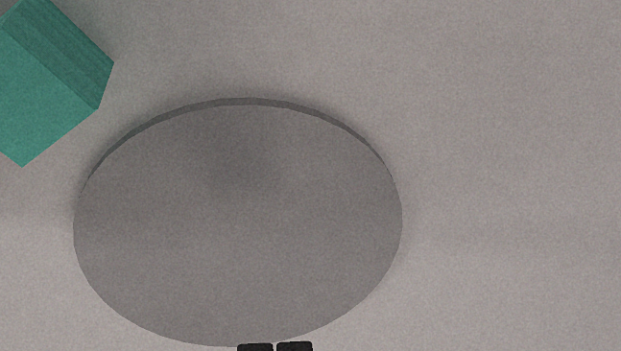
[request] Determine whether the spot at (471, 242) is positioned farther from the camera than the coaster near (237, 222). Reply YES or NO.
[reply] YES
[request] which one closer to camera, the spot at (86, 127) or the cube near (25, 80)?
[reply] the cube near (25, 80)
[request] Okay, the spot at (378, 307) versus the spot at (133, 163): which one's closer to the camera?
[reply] the spot at (133, 163)
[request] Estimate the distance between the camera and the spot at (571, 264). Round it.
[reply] 20 cm
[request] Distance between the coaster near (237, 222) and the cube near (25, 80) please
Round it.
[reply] 7 cm
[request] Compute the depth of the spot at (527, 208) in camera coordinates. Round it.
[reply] 18 cm
